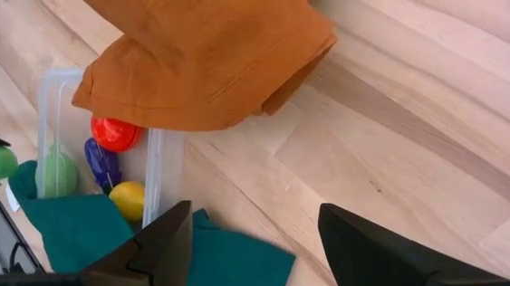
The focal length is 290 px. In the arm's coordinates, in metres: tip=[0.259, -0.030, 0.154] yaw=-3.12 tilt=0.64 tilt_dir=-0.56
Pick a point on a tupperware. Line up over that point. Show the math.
Tupperware: at (56, 90)
Where the gripper would land: (340, 185)
Offset right in the picture ≈ -0.283 m
Offset up in the picture ≈ 0.096 m
Picture right, in the arm's axes = (cos(yaw), sin(yaw)) = (cos(-3.12), sin(-3.12)) = (-1.000, -0.022)
Picture up, in the arm's axes = (-sin(yaw), cos(yaw)) = (0.022, -1.000)
Move = offset right × picture right + offset up × picture up = -0.283 × (-1.000, -0.022) + 0.096 × (0.022, -1.000) = (0.285, -0.090) m
Target = tip + move = (0.259, -0.030) + (0.285, -0.090) = (0.544, -0.120) m
Length of the move = √(0.285² + (-0.090)²) = 0.299 m
Lined up before the move (within 0.02 m)? 0.299 ≥ 0.02, so no
